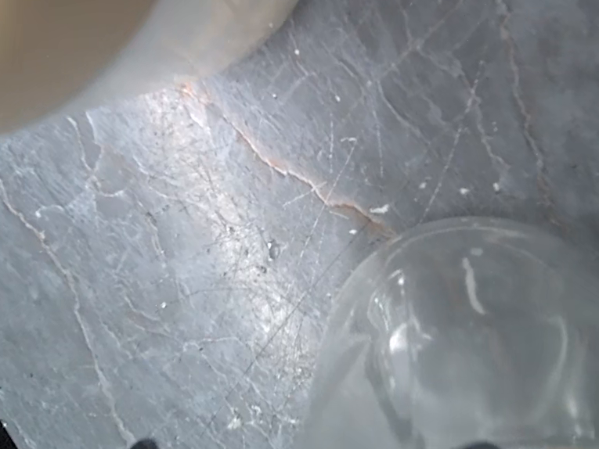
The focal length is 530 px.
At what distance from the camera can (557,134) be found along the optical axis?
13.8 cm

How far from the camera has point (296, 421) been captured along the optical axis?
18.1 centimetres

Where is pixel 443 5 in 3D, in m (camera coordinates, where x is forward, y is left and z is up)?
(0.133, -0.038, 0.054)

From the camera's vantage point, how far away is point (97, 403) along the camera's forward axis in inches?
7.59

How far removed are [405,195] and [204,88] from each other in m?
0.07

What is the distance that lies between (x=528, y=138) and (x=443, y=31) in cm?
3.6

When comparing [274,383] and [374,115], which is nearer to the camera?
[374,115]

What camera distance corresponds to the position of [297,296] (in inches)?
6.56

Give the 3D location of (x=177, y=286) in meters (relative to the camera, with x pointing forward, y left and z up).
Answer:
(0.173, 0.039, -0.018)

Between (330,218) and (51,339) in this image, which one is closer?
(330,218)

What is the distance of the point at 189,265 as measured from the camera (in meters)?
0.17

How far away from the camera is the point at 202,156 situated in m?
0.16

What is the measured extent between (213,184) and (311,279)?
4.0 cm

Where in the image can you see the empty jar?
(469, 349)

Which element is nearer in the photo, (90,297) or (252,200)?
(252,200)

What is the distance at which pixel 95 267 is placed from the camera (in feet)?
0.58

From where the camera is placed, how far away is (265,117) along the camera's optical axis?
15.0cm

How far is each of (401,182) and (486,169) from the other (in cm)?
2.4
